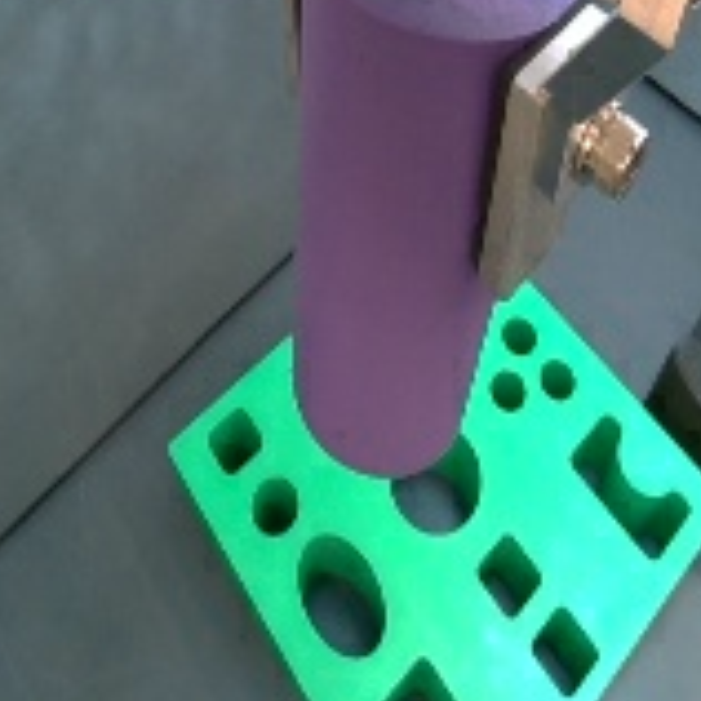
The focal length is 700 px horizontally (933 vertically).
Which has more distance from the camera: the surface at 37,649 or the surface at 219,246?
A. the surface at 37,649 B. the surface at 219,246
B
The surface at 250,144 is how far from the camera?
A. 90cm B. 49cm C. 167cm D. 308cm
B
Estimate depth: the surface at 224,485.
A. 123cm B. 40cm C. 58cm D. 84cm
B
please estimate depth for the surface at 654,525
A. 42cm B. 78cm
A
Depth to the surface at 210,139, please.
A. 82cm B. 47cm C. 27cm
B
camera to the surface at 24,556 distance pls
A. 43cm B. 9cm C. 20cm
A
